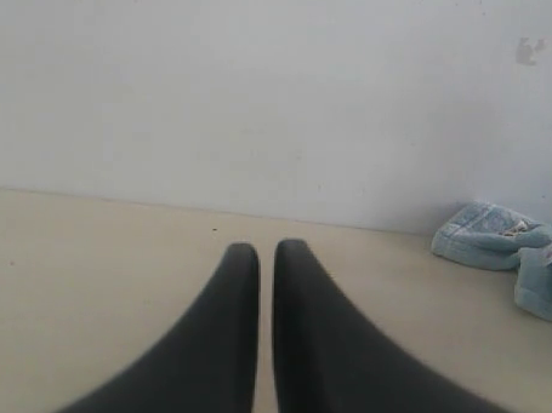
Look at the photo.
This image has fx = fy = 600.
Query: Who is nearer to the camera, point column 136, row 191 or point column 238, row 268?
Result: point column 238, row 268
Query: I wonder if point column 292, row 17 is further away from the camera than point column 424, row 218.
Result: no
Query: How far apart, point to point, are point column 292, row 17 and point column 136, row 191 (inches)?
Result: 11.0 inches
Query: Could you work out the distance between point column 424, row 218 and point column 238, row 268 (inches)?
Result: 26.3 inches
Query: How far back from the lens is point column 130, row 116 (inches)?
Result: 26.8 inches
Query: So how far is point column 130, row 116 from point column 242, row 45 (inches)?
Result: 6.1 inches
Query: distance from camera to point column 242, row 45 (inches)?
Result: 25.5 inches
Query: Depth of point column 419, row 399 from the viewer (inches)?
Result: 2.6 inches
